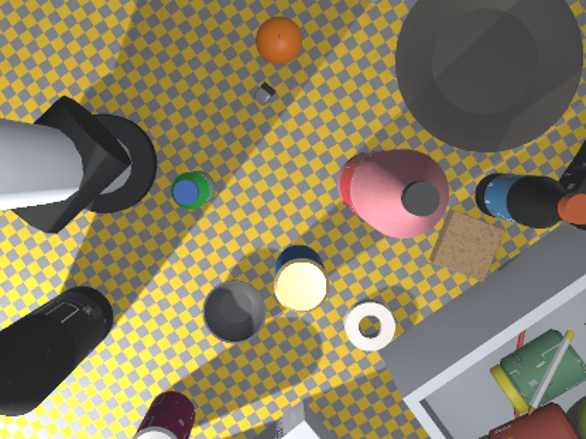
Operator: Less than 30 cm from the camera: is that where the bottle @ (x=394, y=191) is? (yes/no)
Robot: no
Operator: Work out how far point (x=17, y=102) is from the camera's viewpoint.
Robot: 81.4 cm
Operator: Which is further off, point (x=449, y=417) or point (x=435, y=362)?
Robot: point (x=449, y=417)
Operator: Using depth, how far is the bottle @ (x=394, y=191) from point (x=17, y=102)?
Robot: 55.6 cm
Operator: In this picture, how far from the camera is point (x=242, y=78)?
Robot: 81.8 cm
